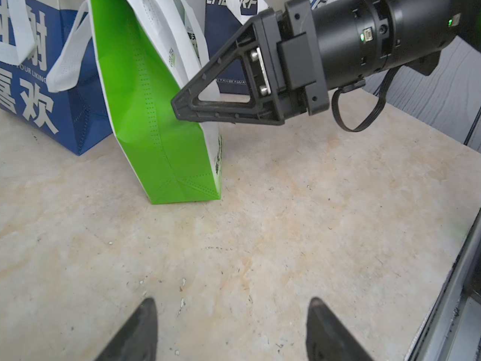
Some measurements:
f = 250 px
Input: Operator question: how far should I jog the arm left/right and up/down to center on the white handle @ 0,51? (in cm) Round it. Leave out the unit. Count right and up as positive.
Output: -29, +6
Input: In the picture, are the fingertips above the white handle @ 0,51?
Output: nope
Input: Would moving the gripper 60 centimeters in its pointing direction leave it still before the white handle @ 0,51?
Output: nope
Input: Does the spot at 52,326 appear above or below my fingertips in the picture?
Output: below
